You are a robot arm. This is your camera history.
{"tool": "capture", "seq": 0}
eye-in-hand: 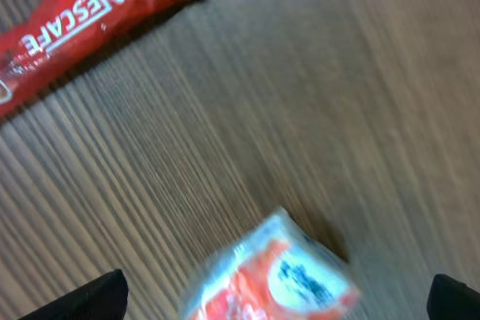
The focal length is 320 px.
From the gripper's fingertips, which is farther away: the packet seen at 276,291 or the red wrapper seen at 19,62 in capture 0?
The red wrapper.
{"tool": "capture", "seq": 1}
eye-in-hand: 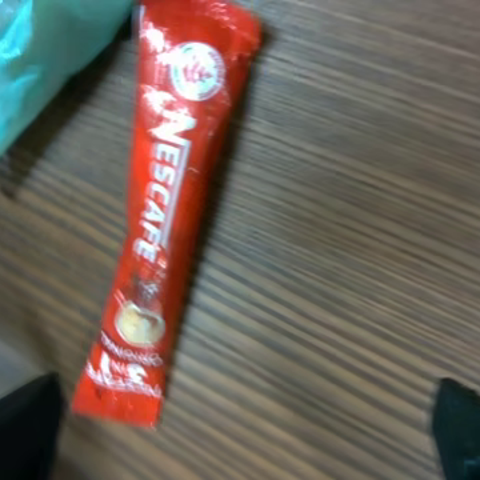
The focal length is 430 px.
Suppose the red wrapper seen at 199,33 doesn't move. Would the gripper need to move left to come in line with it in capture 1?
Yes.
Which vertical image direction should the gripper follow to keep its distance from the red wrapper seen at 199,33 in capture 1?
Down.
